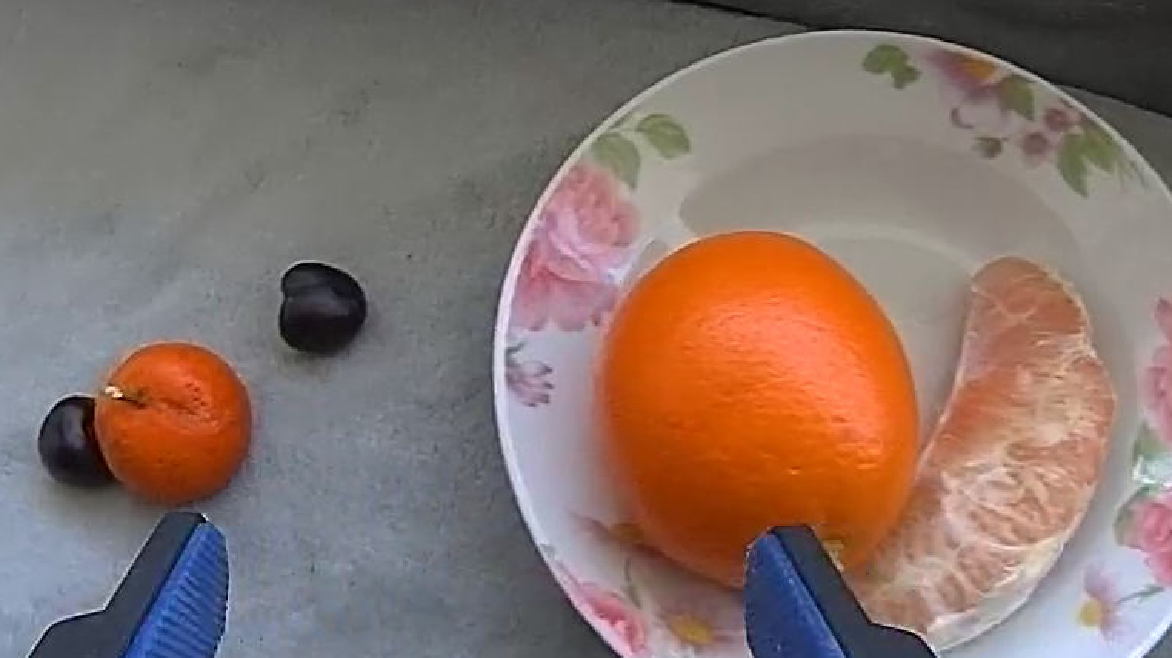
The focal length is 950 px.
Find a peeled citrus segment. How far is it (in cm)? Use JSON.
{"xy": [1014, 455], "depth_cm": 17.1}
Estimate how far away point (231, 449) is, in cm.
23.1
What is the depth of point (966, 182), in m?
0.227
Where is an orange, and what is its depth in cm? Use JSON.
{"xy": [759, 398], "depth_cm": 16.0}
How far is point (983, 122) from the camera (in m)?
0.224
